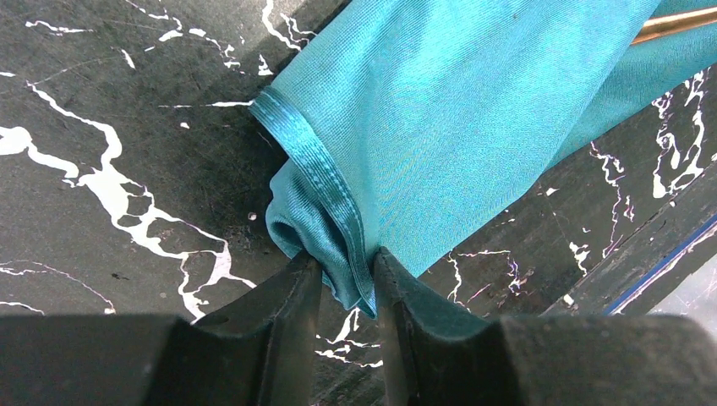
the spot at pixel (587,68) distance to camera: 13.4 centimeters
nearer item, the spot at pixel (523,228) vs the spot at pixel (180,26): the spot at pixel (180,26)
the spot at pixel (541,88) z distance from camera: 13.1 centimeters
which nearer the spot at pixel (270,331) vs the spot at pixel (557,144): the spot at pixel (270,331)
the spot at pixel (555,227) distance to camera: 20.7 centimeters
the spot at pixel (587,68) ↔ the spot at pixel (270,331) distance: 14.4 centimeters
